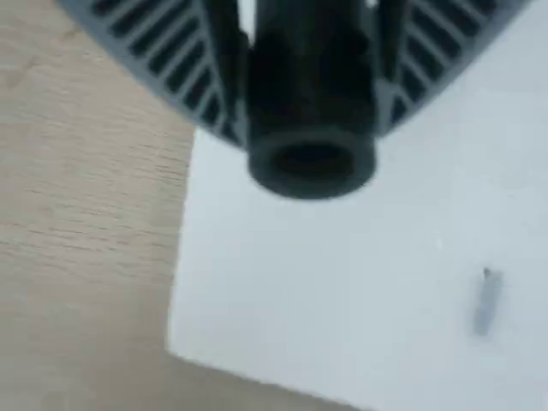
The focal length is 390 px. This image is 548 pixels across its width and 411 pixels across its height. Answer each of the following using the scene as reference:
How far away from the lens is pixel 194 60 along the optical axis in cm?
6.5

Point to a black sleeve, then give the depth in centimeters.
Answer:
(312, 128), 6.7 centimeters

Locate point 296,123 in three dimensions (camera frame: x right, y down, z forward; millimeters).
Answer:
(3, -14, 68)

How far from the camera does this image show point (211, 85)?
2.80 inches

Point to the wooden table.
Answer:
(77, 214)

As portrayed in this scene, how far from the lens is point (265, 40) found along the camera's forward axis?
73 mm

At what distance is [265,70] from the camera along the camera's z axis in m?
0.073

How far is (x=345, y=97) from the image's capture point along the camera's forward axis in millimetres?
68

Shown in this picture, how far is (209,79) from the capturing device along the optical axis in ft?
0.228

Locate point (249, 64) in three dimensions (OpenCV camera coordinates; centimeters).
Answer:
(-0.6, -2.7, 7.5)

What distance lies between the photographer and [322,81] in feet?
0.222

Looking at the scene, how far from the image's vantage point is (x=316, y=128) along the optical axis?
0.067 metres

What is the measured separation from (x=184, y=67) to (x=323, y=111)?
24mm
